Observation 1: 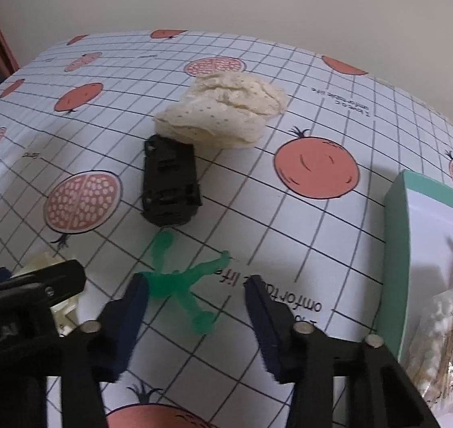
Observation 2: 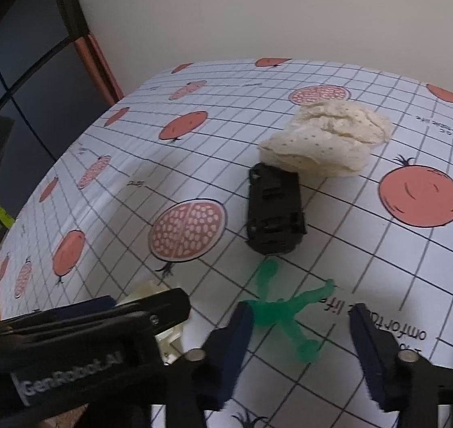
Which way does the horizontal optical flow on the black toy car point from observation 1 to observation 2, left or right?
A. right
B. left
A.
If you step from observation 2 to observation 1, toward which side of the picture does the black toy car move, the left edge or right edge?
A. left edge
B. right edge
A.
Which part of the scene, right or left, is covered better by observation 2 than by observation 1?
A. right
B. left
B.
